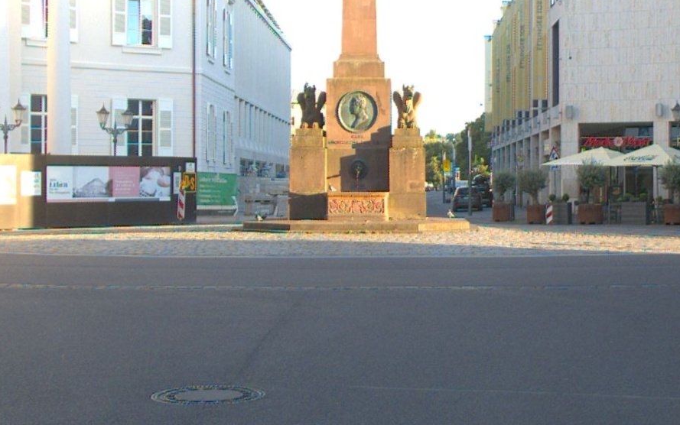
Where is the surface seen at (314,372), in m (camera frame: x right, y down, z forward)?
(-0.19, 1.19, 9.69)

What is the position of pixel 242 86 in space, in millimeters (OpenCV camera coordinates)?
(-6071, -7469, 77629)

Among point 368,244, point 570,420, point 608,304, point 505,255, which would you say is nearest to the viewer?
point 570,420

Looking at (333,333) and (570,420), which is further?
(333,333)

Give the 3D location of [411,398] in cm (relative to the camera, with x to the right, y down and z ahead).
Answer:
(49, 122, 853)

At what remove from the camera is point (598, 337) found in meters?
12.0

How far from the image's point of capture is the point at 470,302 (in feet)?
50.9

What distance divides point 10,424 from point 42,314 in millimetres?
6489

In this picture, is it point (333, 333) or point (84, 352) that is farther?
point (333, 333)

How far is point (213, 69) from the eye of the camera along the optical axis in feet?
208

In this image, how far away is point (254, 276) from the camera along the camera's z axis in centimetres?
1912

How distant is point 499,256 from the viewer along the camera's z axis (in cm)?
2319

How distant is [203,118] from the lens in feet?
197

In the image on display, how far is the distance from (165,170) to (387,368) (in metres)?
39.3

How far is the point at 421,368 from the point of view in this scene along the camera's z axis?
9949mm

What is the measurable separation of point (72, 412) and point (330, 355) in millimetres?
3178

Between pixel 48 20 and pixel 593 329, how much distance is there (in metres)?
42.7

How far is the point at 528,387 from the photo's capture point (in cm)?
900

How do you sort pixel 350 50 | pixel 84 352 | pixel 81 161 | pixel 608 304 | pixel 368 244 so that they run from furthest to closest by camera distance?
pixel 81 161 → pixel 350 50 → pixel 368 244 → pixel 608 304 → pixel 84 352

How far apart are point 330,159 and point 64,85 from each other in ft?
72.5

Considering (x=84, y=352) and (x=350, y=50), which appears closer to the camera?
(x=84, y=352)

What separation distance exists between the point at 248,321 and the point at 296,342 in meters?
1.74

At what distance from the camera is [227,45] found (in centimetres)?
6885
